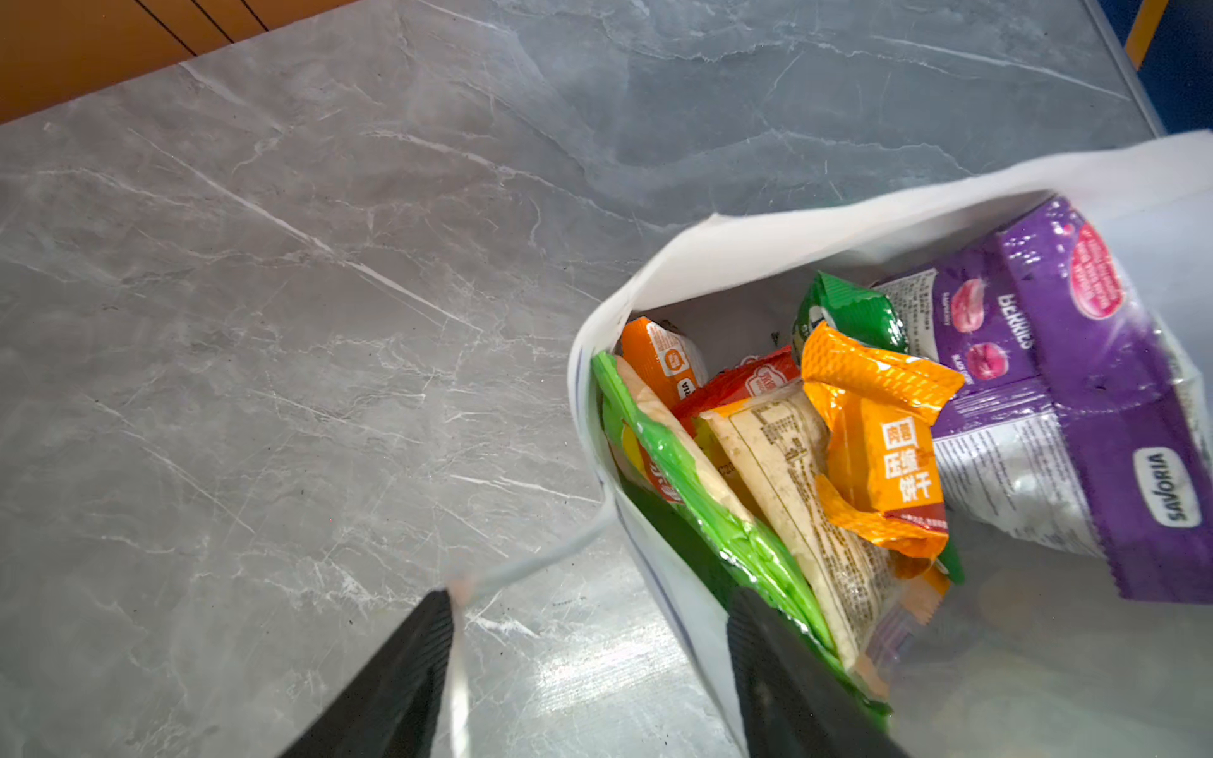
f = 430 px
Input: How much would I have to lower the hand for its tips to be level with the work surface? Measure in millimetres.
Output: 254
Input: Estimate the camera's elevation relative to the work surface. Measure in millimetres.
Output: 353
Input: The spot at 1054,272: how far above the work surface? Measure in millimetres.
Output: 223
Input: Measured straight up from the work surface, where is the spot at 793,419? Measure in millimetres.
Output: 189
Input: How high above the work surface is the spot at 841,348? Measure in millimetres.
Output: 193
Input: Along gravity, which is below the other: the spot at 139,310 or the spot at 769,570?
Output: spot at 139,310
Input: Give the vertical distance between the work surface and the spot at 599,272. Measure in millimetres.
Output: 0
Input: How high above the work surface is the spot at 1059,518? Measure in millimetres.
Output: 189
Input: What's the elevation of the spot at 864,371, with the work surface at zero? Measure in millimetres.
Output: 194
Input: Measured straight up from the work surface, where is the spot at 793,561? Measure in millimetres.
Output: 205
